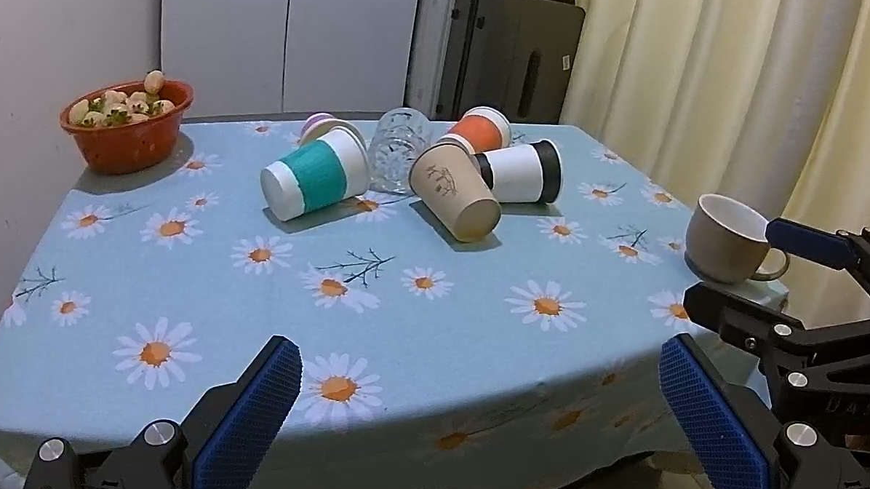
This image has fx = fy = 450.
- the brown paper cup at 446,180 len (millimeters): 102
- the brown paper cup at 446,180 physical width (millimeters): 57
